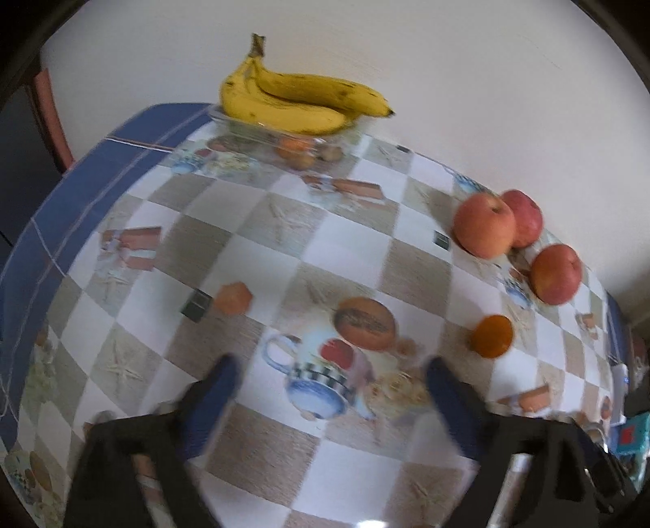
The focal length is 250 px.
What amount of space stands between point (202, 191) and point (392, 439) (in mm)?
296

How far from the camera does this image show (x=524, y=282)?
0.246 metres

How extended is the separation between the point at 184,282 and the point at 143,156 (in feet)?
0.846

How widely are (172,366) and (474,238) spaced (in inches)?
11.71

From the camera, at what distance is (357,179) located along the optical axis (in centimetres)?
27.5

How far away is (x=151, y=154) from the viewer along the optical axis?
26.1 centimetres

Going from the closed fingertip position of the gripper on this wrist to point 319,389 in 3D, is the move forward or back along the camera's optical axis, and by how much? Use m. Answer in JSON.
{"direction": "forward", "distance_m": 0.038}

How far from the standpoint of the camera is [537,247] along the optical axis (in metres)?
0.284

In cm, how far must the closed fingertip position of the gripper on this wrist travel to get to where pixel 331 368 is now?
5.3

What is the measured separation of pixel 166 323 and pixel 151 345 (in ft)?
0.076

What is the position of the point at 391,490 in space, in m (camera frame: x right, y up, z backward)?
(0.047, -0.155, -0.137)

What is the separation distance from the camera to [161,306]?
0.175 metres

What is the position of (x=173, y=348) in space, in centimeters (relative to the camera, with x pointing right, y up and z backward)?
(-12.1, -4.9, -16.3)

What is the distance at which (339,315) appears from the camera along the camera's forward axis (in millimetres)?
194

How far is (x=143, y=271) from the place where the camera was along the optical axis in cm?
18.5

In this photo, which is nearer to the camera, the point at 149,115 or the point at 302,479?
the point at 302,479

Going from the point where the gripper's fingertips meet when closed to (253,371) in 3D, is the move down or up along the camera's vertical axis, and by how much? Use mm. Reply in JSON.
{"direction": "down", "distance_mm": 27}

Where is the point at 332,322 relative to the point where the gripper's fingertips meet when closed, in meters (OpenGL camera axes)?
(0.003, 0.006, -0.061)

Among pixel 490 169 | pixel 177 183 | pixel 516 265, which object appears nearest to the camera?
pixel 177 183

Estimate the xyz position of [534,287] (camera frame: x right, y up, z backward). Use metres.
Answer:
(0.258, -0.002, -0.236)

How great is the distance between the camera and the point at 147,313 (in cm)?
17.0

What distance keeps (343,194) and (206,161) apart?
0.593 ft

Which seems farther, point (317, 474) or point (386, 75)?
point (386, 75)

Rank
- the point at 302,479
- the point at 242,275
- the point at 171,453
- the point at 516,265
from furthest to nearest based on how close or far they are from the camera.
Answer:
the point at 516,265 → the point at 242,275 → the point at 302,479 → the point at 171,453

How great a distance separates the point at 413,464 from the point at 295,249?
20.5cm

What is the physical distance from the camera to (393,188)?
0.910ft

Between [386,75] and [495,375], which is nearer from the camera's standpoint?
[495,375]
